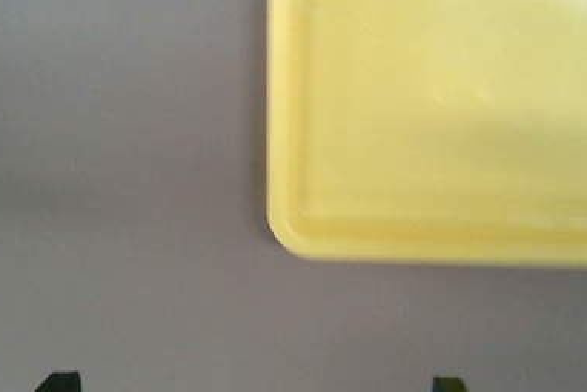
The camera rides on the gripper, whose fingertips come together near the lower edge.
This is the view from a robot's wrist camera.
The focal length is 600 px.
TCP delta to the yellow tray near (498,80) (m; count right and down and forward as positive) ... (0.169, -0.097, 0.318)
